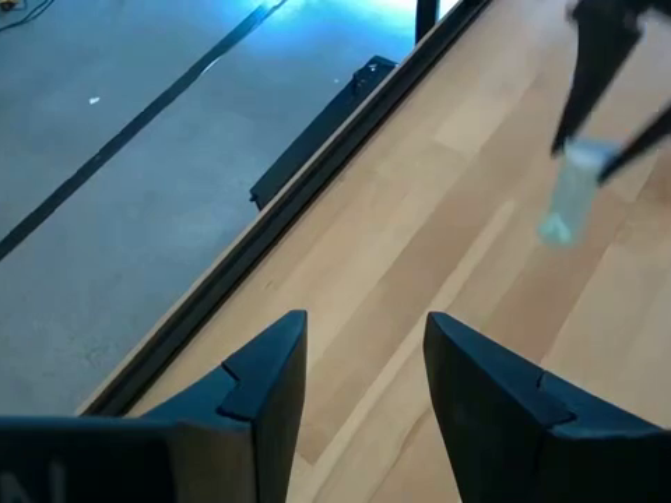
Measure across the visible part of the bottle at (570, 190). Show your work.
Physical span ≈ 2.5 cm
Opposite edges: (556, 185), (593, 200)
Apparent span = sqrt((593 - 556)^2 + (200 - 185)^2) = 40 px
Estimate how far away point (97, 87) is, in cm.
192.7
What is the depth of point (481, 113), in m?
0.467
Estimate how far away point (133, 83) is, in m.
1.906
